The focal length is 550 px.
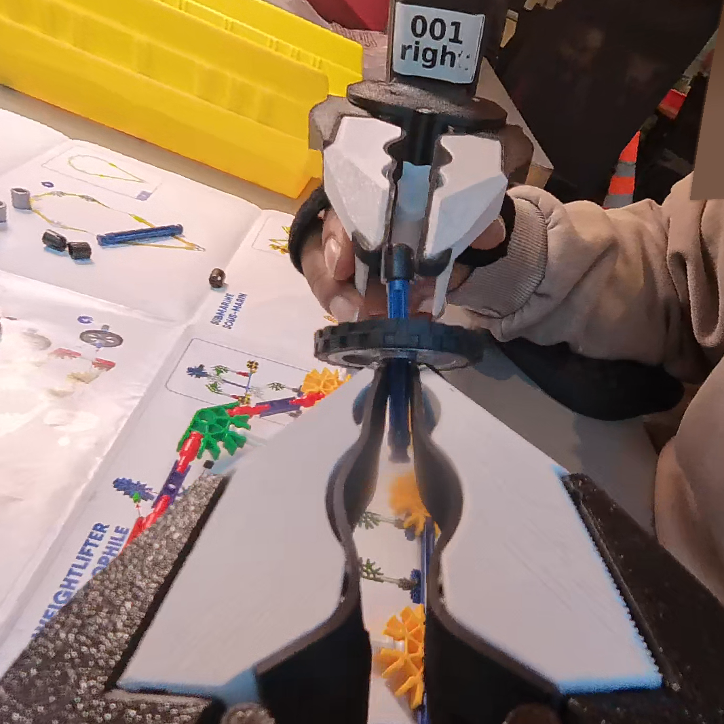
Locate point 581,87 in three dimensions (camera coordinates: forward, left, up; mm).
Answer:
(1184, -463, 559)

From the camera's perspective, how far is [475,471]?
0.094 m

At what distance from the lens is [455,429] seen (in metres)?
0.107

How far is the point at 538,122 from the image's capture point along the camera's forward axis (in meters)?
1.239

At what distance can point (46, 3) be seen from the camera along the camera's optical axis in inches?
17.52

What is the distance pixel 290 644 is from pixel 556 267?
32.3 centimetres

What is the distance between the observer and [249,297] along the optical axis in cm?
35.3

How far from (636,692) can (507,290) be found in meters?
0.312

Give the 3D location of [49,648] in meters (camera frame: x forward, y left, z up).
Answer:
(0.067, 0.038, -0.036)

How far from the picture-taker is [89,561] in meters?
0.187

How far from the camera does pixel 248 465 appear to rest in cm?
9.8

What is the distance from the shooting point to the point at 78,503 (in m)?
0.204

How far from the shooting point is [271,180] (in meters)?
0.494

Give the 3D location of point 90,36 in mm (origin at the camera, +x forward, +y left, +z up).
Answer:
(453, 196, 233)
